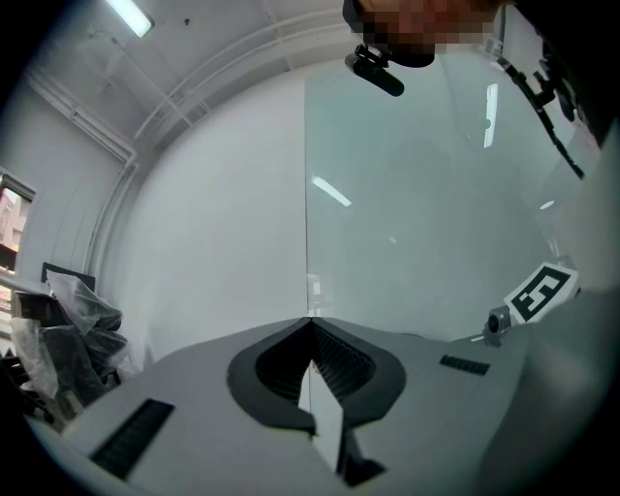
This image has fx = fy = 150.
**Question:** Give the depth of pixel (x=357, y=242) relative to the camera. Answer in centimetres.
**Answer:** ~27.3 cm

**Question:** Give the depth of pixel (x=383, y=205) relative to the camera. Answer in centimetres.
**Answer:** ~26.7 cm

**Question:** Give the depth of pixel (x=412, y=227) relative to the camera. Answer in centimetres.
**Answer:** ~23.9 cm

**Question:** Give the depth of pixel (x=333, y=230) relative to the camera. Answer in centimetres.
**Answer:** ~29.7 cm

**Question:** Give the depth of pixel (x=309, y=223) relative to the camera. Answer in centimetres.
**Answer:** ~32.2 cm

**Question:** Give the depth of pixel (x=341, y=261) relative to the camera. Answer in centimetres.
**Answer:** ~27.8 cm

